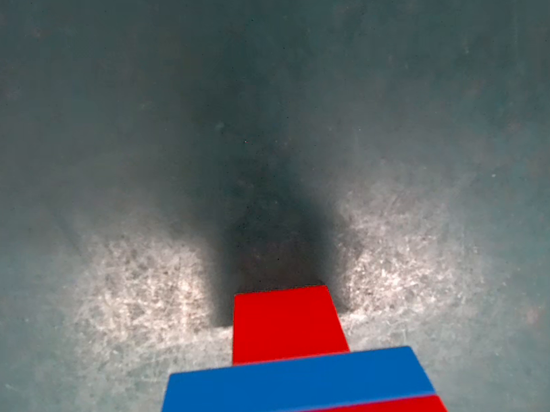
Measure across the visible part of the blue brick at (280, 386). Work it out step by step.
Real span ≈ 5.6 cm
Edge pixels: (163, 402), (421, 369)
Apparent span = sqrt((421 - 163)^2 + (402 - 369)^2) = 260 px
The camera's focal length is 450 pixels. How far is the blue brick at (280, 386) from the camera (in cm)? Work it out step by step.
Depth = focal length * real span / apparent span = 450 * 5.6 / 260 = 9.7 cm
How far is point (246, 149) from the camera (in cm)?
13.3
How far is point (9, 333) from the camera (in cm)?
14.4
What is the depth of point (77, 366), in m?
0.15
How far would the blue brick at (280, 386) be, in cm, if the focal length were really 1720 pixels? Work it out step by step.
Depth = focal length * real span / apparent span = 1720 * 5.6 / 260 = 37.0 cm
